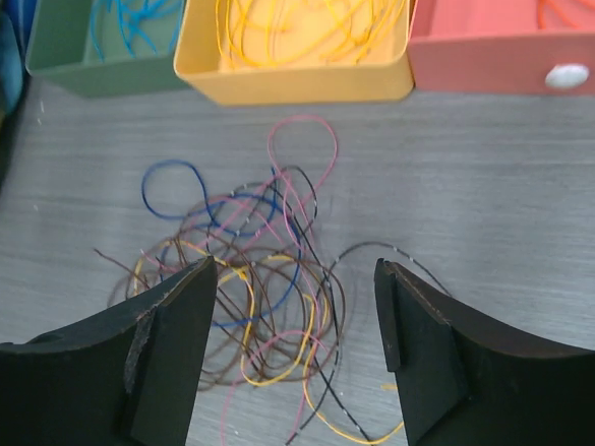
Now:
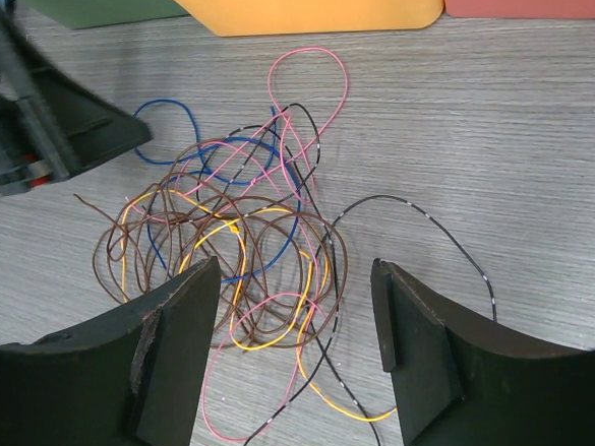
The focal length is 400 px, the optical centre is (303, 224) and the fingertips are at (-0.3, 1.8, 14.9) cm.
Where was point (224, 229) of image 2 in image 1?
[233, 276]
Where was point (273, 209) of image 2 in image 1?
[276, 257]
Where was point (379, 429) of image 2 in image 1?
out of view
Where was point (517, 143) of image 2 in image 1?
[482, 195]
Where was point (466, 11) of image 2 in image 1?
[432, 87]
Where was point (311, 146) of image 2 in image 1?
[308, 201]
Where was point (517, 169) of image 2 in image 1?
[483, 216]
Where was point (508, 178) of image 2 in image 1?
[476, 224]
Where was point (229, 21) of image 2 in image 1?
[230, 95]
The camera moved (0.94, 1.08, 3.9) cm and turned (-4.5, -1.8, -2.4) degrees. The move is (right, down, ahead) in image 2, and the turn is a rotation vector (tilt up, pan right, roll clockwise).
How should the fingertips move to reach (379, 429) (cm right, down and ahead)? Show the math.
Same point in image 1: out of view, so can't triangulate
Depth ~ 24.3 cm
Right of the camera ~ 4.7 cm
Down from the camera ~ 12.6 cm
Offset = (right, down, depth) - fingertips = (4.7, 12.6, 24.3) - (-0.3, 1.8, 14.9) = (5.0, 10.8, 9.4) cm
Between the fingers? no
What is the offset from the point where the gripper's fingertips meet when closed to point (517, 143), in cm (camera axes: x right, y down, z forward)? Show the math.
Same point in image 1: (482, 195)
Lens distortion: small
Without the rotation = (482, 195) rotated by (4.5, 1.8, 2.4) degrees = (501, 171)
Shift in y = 171 - 143 = 28 px
Pixels from centre = 171 - 224 = -53 px
Depth = (focal length * move down - pixels from centre * move ahead) / shift = (400 * 1.08 - (-53) * 3.9) / 28 = (432 - (-206.7)) / 28 = 638.7 / 28 = 22.8 cm
Right of the camera = (x - centre x) * depth / focal length = (517 - 303) * 22.8 / 400 = 12.2 cm
Down from the camera = (y - centre y) * depth / focal length = (143 - 224) * 22.8 / 400 = -4.6 cm
Offset = (right, down, depth) - fingertips = (12.2, -4.6, 22.8) - (-0.3, 1.8, 14.9) = (12.5, -6.4, 7.9) cm
Between the fingers? no
